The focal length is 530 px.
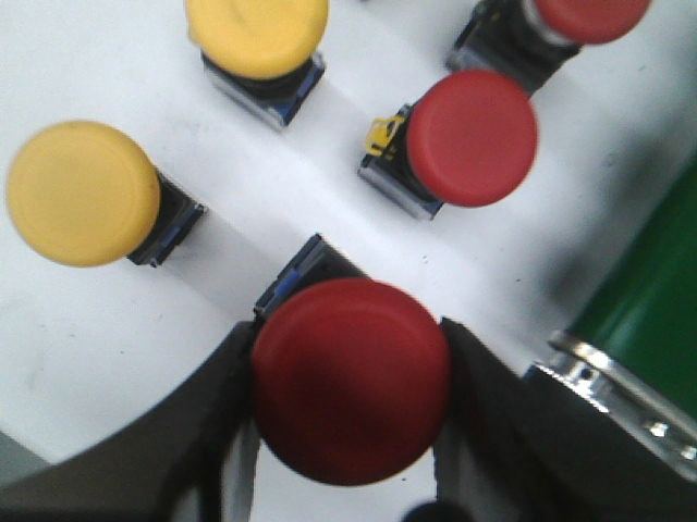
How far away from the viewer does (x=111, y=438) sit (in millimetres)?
74

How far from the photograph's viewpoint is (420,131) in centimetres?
15.0

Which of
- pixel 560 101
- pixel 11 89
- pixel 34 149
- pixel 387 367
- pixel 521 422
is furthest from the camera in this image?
pixel 560 101

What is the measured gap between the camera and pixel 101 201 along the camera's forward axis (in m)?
0.14

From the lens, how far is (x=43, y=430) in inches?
8.28

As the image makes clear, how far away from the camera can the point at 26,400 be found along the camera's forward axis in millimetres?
209

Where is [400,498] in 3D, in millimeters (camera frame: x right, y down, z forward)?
(21, 111, 227)

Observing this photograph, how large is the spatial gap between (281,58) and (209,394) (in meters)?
0.10

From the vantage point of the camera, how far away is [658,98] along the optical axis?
0.782 ft

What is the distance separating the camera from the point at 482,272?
230mm

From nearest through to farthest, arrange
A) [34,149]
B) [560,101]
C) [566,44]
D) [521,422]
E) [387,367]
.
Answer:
1. [521,422]
2. [387,367]
3. [34,149]
4. [566,44]
5. [560,101]

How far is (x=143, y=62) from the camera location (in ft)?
0.70

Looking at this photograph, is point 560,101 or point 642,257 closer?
point 642,257

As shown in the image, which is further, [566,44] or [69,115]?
[69,115]

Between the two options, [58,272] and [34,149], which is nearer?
[34,149]

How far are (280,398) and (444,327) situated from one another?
0.137ft

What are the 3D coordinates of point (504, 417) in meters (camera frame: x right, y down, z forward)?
(0.024, 0.028, 0.083)

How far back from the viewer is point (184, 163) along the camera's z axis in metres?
0.22

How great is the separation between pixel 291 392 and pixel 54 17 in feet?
0.61

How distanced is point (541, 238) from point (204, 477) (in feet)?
0.63

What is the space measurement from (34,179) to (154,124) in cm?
8.1

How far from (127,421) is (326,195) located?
120 mm

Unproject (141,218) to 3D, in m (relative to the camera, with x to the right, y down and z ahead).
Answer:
(-0.056, -0.005, 0.143)
